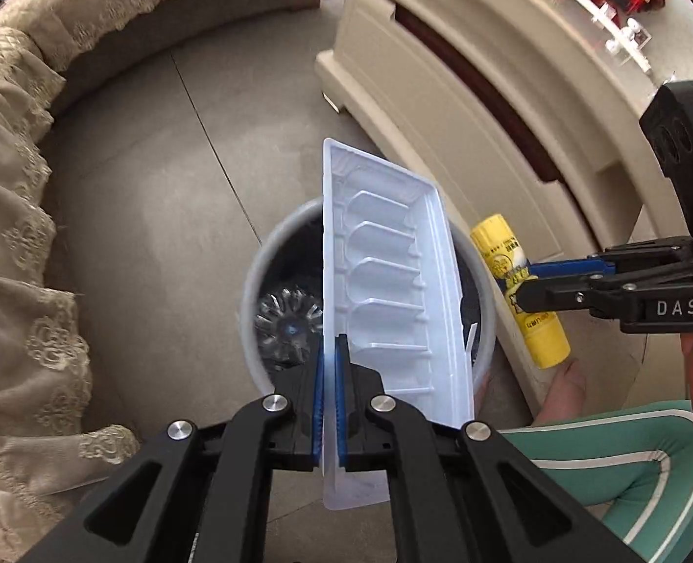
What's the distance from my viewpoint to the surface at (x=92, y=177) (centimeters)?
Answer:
around 43.4cm
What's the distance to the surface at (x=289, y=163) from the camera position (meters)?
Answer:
around 0.527m
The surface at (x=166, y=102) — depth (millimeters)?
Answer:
around 499mm
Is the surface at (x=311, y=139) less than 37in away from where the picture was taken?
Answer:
yes
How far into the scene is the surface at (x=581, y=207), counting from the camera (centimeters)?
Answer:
around 26.1cm
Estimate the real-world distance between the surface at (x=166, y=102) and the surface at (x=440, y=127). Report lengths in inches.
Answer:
around 22.7in
